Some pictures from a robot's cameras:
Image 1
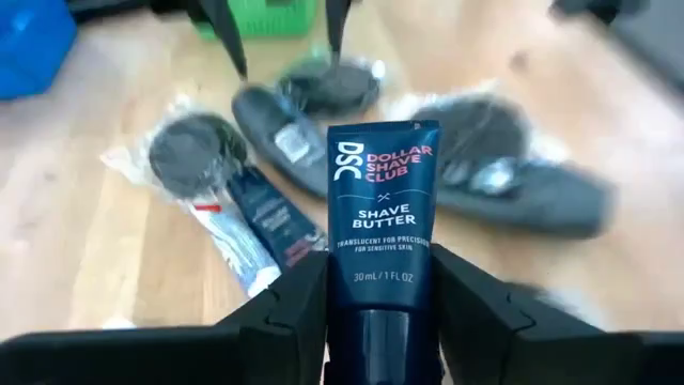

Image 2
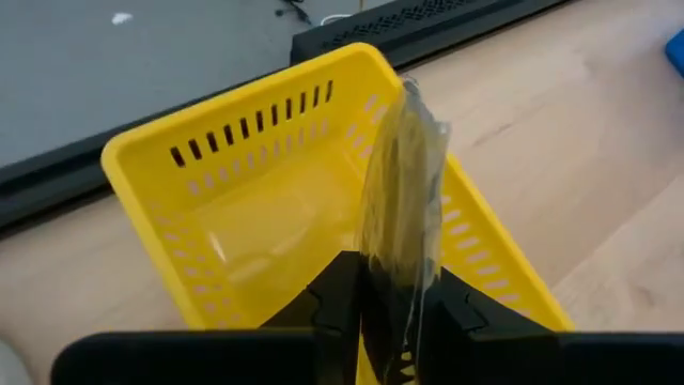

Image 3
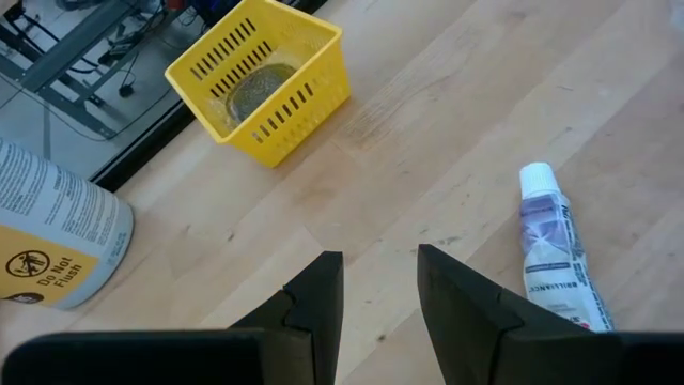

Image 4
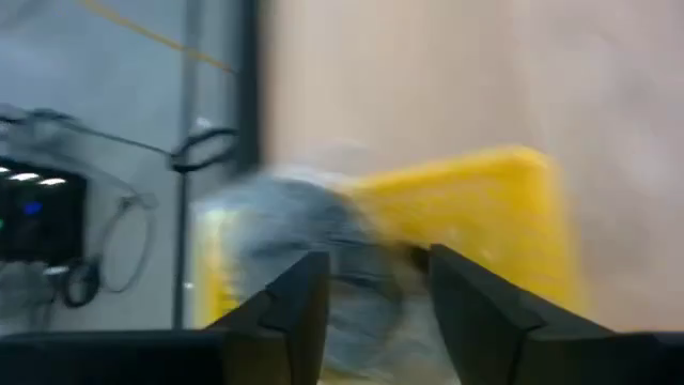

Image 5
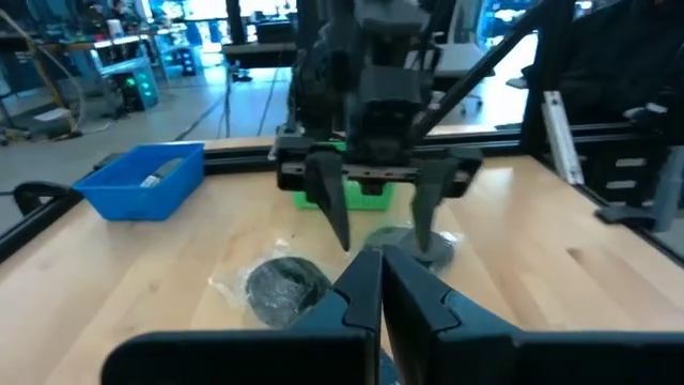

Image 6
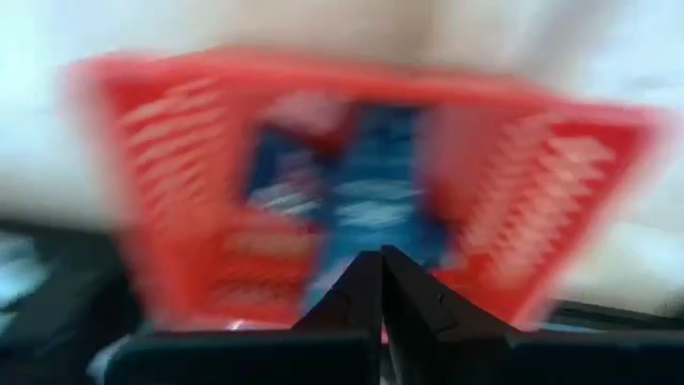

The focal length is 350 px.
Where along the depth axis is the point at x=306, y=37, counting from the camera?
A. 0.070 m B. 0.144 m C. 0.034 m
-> B.
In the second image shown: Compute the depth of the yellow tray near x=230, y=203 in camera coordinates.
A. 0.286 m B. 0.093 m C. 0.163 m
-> C.
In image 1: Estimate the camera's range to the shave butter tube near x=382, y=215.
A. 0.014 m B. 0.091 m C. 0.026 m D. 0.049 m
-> B.
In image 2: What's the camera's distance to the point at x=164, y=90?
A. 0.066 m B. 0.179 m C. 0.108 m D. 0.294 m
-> B.
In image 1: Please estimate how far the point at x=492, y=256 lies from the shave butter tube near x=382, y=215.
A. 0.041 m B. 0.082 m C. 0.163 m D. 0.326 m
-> C.
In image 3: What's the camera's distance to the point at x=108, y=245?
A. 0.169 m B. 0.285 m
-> B.
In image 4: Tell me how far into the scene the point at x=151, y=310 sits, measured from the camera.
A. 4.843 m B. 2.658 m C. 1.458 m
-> C.
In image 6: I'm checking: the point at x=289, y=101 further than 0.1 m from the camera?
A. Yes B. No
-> A.
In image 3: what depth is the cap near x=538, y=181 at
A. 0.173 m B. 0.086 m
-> A.
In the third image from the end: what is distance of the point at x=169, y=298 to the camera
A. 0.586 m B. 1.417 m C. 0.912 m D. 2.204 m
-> B.
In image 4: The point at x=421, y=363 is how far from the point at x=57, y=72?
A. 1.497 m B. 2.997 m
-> B.
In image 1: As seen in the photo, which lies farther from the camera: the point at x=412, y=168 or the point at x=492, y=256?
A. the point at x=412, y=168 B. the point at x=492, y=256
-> B.
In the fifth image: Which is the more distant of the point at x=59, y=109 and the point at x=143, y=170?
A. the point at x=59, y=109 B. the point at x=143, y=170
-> A.
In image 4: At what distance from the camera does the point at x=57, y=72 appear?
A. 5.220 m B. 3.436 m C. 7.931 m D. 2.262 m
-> D.
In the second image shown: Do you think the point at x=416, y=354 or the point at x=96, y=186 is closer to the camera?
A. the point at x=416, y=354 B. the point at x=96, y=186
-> A.
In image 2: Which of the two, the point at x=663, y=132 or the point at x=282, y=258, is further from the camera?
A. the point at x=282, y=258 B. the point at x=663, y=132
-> B.
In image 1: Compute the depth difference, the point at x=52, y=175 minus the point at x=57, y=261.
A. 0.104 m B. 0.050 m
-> B.
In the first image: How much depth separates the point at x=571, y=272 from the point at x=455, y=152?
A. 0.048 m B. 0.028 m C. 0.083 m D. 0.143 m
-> A.
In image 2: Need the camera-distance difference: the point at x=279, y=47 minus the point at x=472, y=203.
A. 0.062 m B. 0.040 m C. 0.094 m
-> A.
